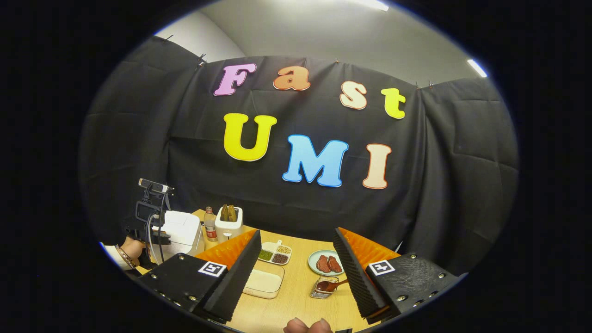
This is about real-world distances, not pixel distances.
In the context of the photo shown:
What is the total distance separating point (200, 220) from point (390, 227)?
1.230 metres

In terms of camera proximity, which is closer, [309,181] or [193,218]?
[193,218]

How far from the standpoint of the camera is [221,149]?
0.801 m

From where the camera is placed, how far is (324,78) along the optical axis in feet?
2.567

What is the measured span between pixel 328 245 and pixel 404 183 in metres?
0.668

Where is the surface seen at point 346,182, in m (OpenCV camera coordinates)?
(0.289, 0.088, 0.838)

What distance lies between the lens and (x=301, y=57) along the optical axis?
2.474ft

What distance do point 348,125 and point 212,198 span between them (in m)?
0.997

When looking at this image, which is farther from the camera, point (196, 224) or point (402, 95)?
point (402, 95)

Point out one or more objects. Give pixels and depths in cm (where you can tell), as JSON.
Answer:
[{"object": "rice cooker", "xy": [182, 229], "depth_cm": 42.3}, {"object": "chopstick holder", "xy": [319, 292]}]

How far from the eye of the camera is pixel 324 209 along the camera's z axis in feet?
2.812

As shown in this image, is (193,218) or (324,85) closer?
(193,218)

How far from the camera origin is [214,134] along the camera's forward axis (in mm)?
783

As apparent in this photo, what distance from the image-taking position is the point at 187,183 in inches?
32.17

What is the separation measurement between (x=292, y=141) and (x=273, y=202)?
42.0cm

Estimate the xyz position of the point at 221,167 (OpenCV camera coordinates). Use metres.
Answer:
(-0.458, -0.014, 0.820)

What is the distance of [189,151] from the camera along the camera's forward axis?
78.5cm

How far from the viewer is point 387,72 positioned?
2.530 ft
